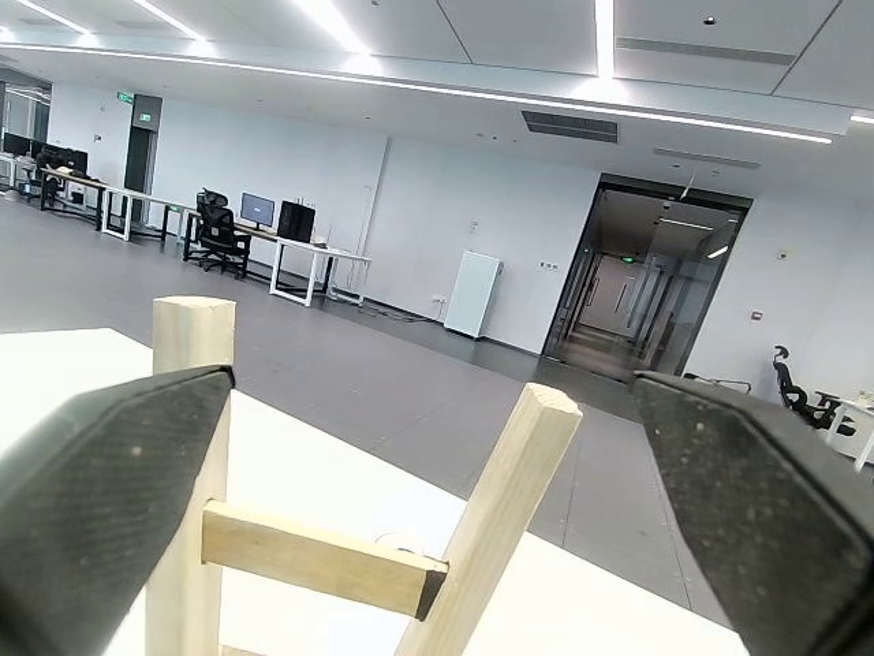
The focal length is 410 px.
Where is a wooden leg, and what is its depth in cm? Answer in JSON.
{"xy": [544, 420], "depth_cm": 17.2}
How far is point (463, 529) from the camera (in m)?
0.199
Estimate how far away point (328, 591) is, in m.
0.191
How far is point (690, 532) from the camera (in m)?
0.074
